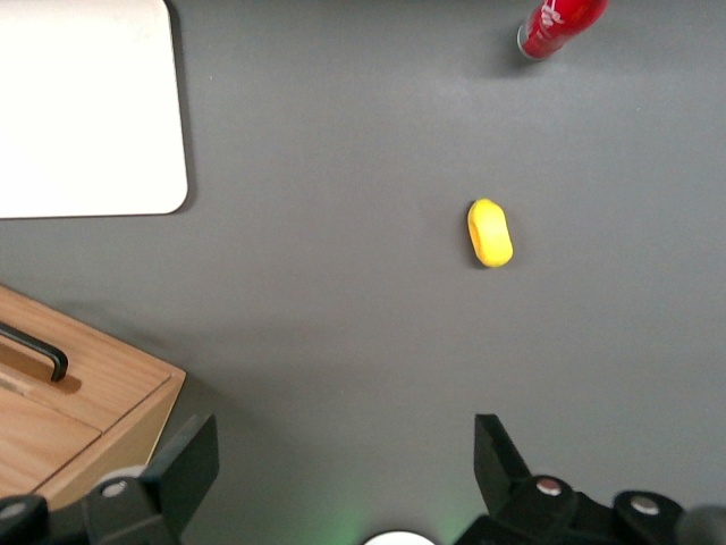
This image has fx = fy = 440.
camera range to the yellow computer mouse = 52 centimetres.
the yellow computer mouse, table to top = 5 centimetres.
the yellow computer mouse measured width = 4 centimetres.
